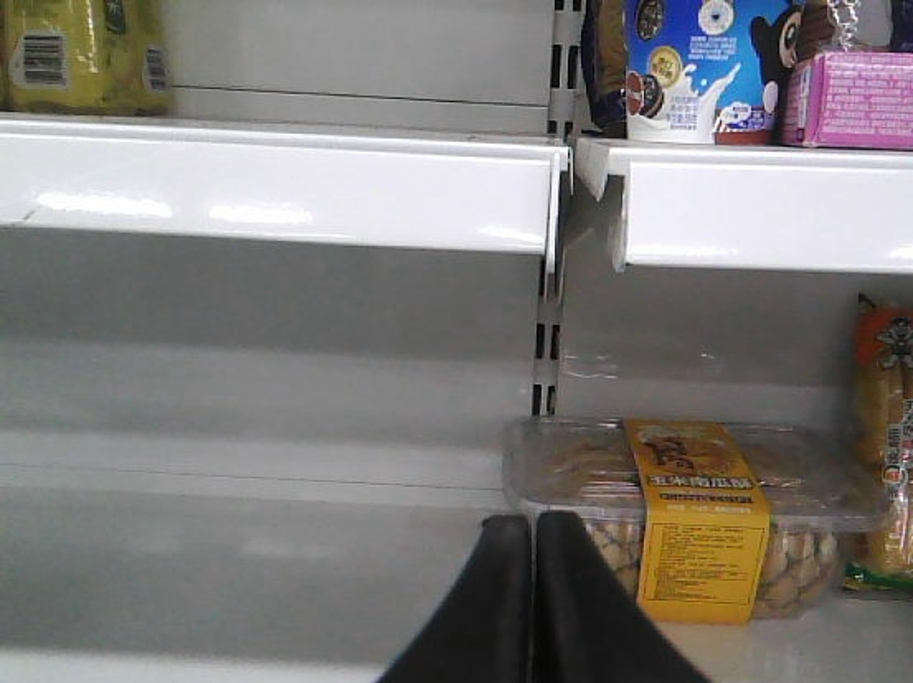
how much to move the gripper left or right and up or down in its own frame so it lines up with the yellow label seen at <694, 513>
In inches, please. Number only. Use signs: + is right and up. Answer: 3.9, -7.1
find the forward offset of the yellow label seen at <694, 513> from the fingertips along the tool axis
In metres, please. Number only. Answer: 0.313
